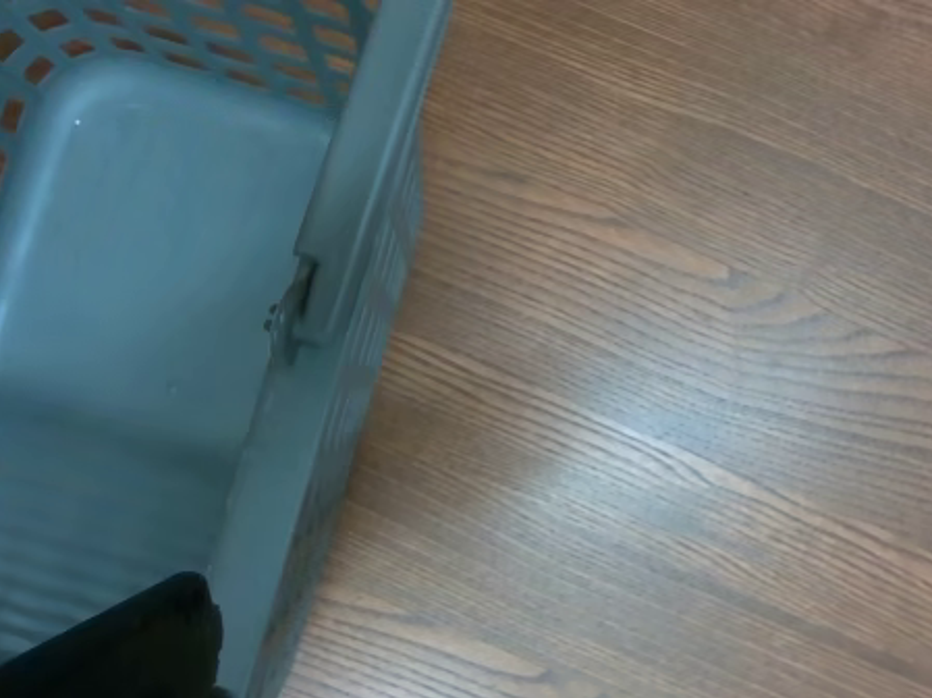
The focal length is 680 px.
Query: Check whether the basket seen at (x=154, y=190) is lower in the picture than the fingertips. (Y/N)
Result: N
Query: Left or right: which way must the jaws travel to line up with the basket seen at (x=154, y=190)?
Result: left
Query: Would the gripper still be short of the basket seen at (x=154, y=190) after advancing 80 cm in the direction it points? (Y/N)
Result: N
